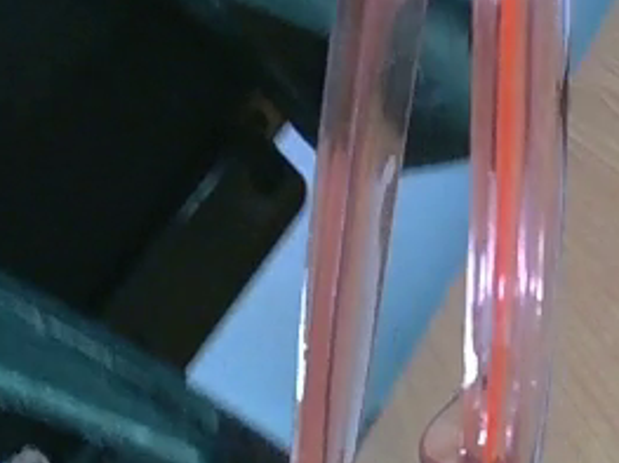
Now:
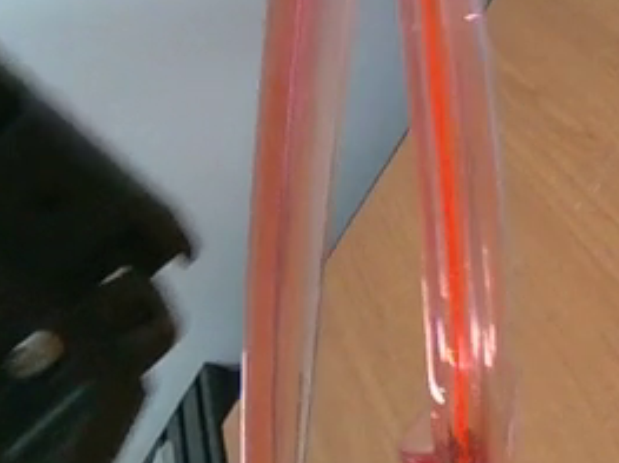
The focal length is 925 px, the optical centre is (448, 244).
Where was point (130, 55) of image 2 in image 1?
hidden
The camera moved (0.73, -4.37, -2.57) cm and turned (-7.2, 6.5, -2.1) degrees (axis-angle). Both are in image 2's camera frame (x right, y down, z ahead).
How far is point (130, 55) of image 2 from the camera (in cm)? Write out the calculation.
Same point in image 1: hidden, so can't triangulate
Depth ≈ 55.8 cm
